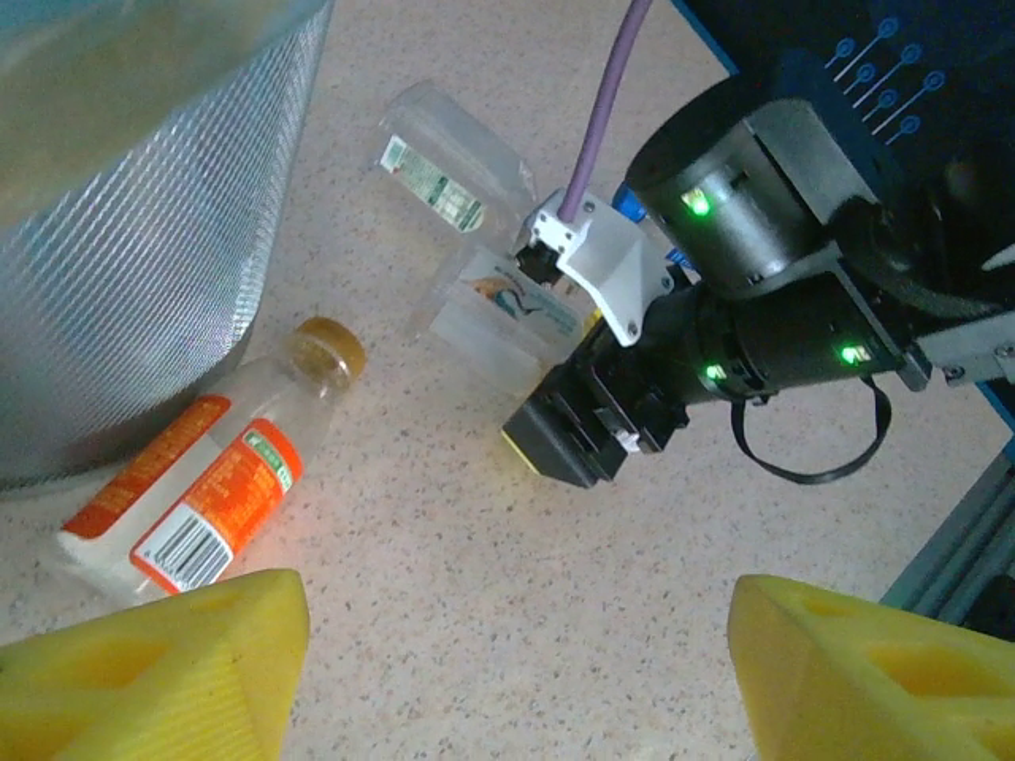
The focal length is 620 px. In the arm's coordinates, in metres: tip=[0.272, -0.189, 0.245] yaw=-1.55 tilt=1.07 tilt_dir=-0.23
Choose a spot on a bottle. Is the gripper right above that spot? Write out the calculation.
Bottle: at (178, 514)
Where the gripper would land: (302, 697)
Offset right in the image ≈ -0.065 m
Offset up in the image ≈ 0.055 m
Image right, in the arm's axes = (cos(yaw), sin(yaw)) = (cos(-1.55), sin(-1.55)) = (0.021, -1.000)
Image up, in the arm's axes = (-sin(yaw), cos(yaw)) = (1.000, 0.021)
Move = offset right × image right + offset up × image up = -0.065 × (0.021, -1.000) + 0.055 × (1.000, 0.021) = (0.054, 0.066) m
Goal = tip + move = (0.272, -0.189) + (0.054, 0.066) = (0.326, -0.123) m
Distance to move = √(0.054² + 0.066²) = 0.085 m
Lined up (within 0.02 m)? 0.085 ≥ 0.02, so no
